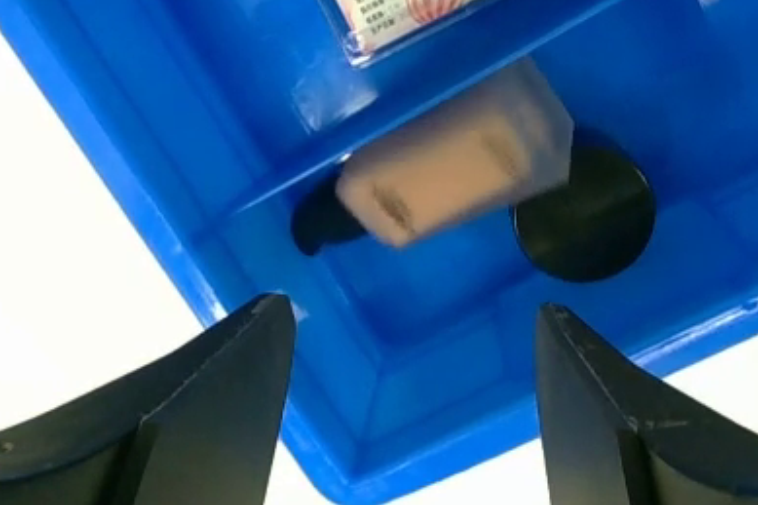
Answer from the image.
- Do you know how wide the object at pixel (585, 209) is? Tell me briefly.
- The object at pixel (585, 209) has a width of 4.6 centimetres.
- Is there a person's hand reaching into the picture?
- No, there is no person's hand in view.
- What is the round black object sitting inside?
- A blue plastic bin
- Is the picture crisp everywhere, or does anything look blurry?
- The pale tan object in the middle looks blurry.
